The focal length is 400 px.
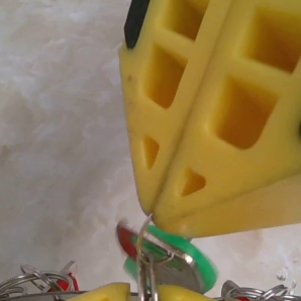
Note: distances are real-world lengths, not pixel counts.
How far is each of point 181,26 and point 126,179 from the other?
220 mm

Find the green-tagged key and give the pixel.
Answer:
(183,259)

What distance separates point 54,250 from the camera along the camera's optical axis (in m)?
0.25

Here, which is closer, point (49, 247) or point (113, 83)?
point (49, 247)

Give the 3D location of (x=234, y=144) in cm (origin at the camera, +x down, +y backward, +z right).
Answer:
(-0.1, -6.9, 1.4)

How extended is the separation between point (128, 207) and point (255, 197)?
0.22 m

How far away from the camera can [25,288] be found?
0.24m

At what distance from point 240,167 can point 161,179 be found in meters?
0.02

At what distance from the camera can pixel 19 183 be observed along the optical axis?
287 millimetres

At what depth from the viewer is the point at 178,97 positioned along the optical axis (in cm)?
7.2

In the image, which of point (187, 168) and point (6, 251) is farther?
point (6, 251)

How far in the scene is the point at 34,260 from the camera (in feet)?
0.82

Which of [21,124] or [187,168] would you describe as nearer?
[187,168]

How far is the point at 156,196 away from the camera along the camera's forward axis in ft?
0.25

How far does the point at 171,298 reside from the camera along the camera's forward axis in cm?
8.1

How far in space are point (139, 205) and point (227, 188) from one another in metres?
0.22

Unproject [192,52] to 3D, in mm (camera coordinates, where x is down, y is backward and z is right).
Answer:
(-17, -69, 7)

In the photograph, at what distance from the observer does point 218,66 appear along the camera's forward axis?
65 mm
